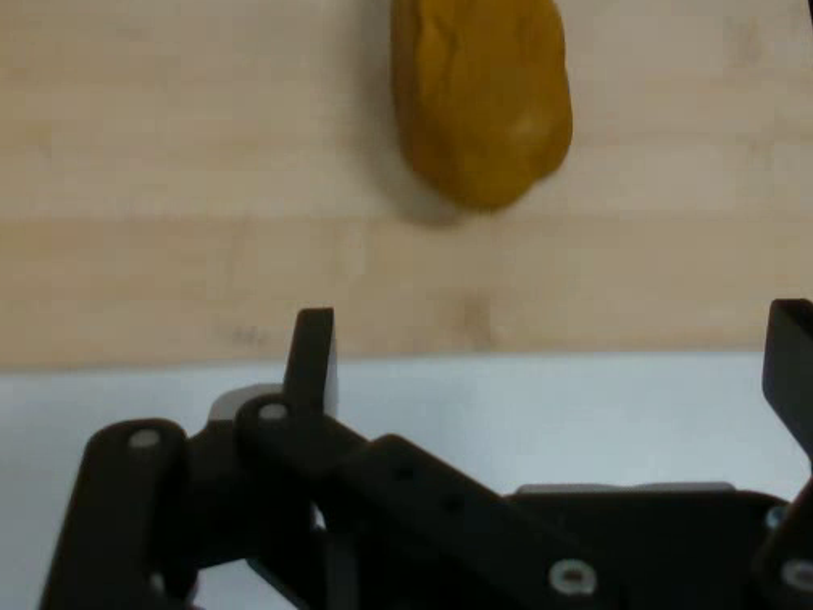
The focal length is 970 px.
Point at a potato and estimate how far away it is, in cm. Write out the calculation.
Position in the image: (483, 62)
Endpoints: (391, 73), (566, 55)
Apparent size = √((566 − 391)² + (73 − 55)²) = 176 px
True size ≈ 5.2 cm
Distance from the camera = focal length × true size ÷ apparent size = 970 × 5.2 ÷ 176 = 28.7 cm
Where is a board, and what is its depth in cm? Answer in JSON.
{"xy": [112, 126], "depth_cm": 31.4}
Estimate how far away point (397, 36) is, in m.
0.29
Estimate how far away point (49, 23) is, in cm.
32.2
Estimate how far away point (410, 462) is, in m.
0.12
